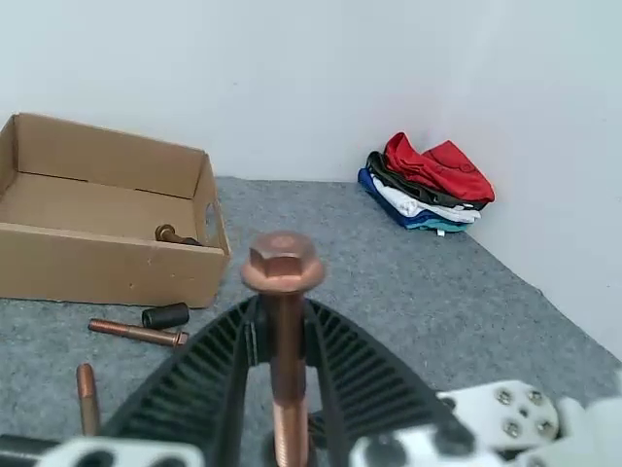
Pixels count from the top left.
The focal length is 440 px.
In camera coordinates, the copper bolt at [282, 293] has a depth of 11 centimeters.
The direct distance between the copper bolt at [282, 293] and the spot at pixel [377, 412] works out to 4 centimeters.
The camera is separated from the spot at pixel [487, 183] by 72 centimeters.
Checking the spot at pixel [107, 63] against the spot at pixel [377, 412], the farther from the camera turns out to be the spot at pixel [107, 63].
Given the spot at pixel [396, 221] and the spot at pixel [577, 394], the farther one from the lens is the spot at pixel [396, 221].
